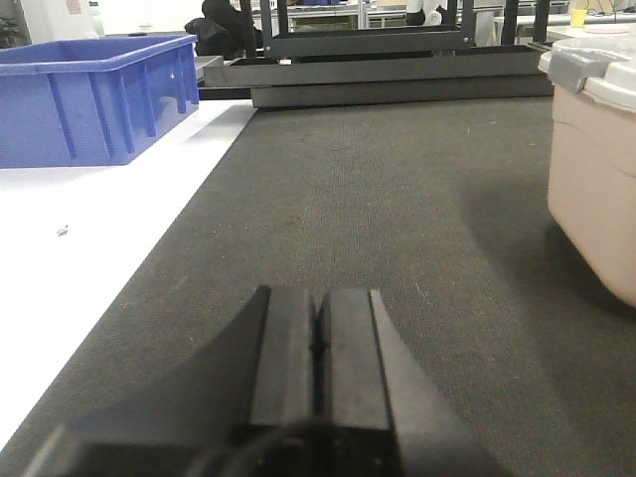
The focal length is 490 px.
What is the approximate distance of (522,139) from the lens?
0.710 metres

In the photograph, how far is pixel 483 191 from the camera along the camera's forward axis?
550mm

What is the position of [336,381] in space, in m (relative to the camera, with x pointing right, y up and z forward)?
(0.005, -0.027, 0.080)

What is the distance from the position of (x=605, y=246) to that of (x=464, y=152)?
0.345 m

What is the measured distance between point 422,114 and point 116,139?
0.523m

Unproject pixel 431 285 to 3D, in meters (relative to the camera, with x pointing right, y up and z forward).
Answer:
(0.098, -0.054, 0.386)

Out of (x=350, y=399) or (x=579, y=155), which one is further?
(x=579, y=155)

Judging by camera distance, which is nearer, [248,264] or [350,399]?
[350,399]

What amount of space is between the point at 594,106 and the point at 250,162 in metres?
0.466

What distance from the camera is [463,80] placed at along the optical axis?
0.950m

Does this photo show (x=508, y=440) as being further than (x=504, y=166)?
No

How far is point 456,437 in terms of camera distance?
0.068 metres

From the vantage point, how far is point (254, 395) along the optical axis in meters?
0.073

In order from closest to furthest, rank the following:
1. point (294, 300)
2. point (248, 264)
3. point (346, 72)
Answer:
point (294, 300), point (248, 264), point (346, 72)

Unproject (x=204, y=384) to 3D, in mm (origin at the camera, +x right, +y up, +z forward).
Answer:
(-16, -26, 75)

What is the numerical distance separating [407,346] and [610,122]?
0.198 m

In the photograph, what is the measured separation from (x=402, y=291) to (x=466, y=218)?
14.7 centimetres

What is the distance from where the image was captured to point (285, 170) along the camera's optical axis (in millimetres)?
668

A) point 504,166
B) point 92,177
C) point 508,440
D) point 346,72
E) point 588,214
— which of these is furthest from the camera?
point 346,72

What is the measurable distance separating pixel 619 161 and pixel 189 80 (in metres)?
0.916

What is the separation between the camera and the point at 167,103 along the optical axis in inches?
37.65

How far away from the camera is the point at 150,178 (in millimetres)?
705

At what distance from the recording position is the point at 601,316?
337mm
